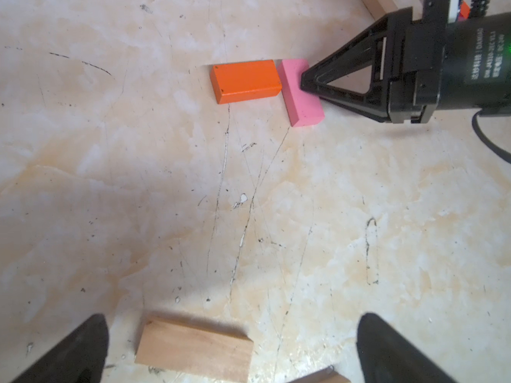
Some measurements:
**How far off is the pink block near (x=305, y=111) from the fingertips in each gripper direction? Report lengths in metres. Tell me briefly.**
To get to the pink block near (x=305, y=111): 0.068m to the right, 0.036m up and 0.177m forward.

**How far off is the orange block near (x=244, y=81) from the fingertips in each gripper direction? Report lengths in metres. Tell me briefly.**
To get to the orange block near (x=244, y=81): 0.012m to the right, 0.060m up and 0.179m forward.

